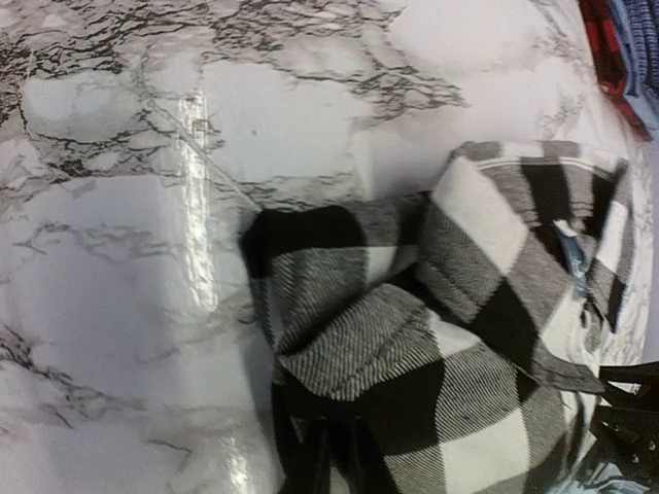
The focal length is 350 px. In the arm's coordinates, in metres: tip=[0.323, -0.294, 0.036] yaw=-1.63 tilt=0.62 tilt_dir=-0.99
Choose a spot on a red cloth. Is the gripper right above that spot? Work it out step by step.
Red cloth: at (610, 66)
Going straight down, the gripper lands at: (339, 434)
Gap right in the image ≈ 0.346 m
Gap up in the image ≈ 0.234 m
Image right, in the arm's axes = (cos(yaw), sin(yaw)) = (cos(-1.63), sin(-1.63)) = (-0.059, -0.998)
Image up, in the arm's axes = (-sin(yaw), cos(yaw)) = (0.998, -0.059)
Move = gap right · image right + gap up · image up = 0.346 · (-0.059, -0.998) + 0.234 · (0.998, -0.059) = (0.213, -0.359) m
Target = tip + move = (0.323, -0.294) + (0.213, -0.359) = (0.536, -0.653) m
Distance to move = √(0.213² + (-0.359)²) = 0.417 m
Lined up (within 0.02 m)? 0.417 ≥ 0.02, so no
